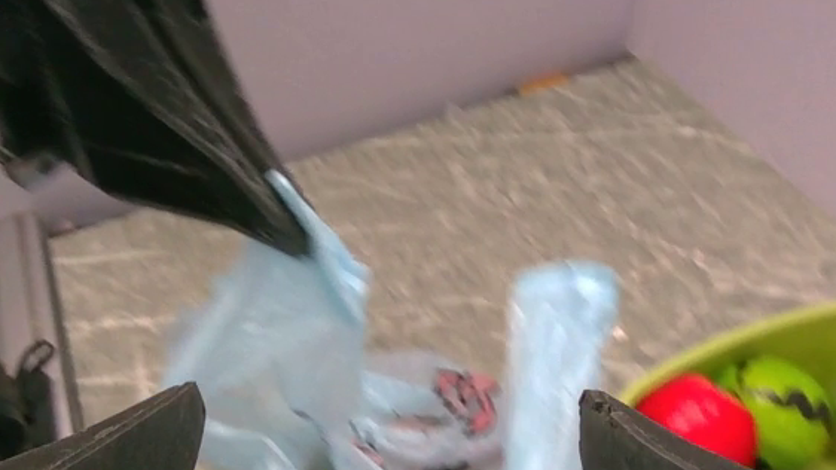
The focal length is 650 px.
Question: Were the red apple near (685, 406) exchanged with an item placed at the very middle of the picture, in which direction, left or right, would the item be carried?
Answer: right

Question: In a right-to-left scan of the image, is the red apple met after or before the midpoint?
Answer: before

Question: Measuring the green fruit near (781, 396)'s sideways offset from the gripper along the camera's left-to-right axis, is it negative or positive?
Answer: positive

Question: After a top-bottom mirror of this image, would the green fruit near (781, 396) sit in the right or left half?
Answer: right

